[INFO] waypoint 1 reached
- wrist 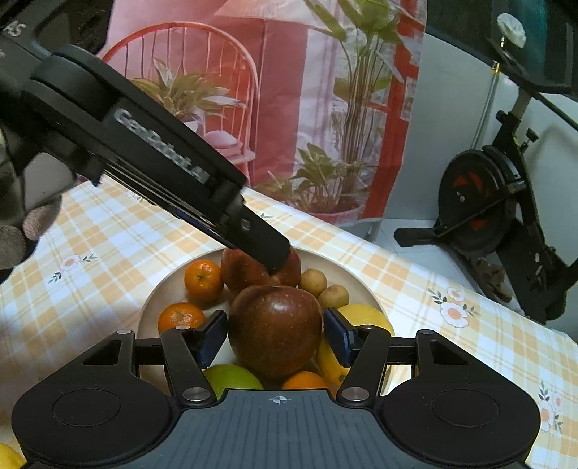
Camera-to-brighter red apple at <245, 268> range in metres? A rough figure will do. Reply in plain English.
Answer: Roughly 0.20m from the viewpoint.
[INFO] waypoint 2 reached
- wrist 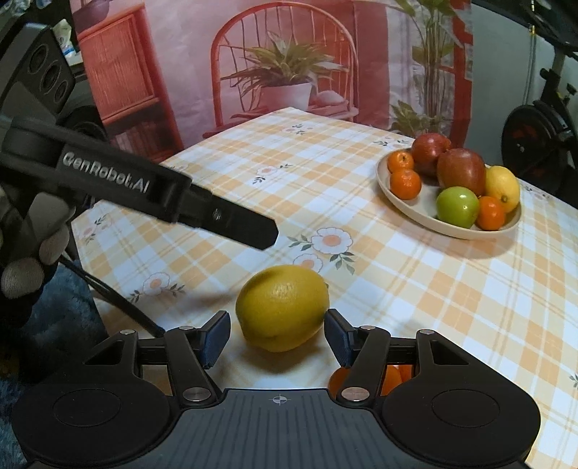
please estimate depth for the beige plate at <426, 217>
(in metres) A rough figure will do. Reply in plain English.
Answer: 0.23m or so.
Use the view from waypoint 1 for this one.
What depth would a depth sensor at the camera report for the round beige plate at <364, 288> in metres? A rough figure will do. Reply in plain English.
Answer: The camera is 0.23m from the round beige plate at <364, 288>.
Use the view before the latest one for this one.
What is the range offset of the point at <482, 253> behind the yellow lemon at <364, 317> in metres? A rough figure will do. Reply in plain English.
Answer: About 0.74m.
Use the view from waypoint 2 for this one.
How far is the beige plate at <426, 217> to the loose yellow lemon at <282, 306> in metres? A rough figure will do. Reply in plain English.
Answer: Estimated: 0.18m.
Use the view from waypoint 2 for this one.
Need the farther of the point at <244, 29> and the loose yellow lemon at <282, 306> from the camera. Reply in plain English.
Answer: The point at <244, 29> is farther.
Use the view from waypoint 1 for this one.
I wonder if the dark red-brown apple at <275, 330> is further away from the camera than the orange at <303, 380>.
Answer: no
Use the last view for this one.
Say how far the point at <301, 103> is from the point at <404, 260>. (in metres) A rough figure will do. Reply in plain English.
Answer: ~0.63m
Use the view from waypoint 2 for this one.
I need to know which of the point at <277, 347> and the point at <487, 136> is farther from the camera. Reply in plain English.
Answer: That would be the point at <487, 136>.
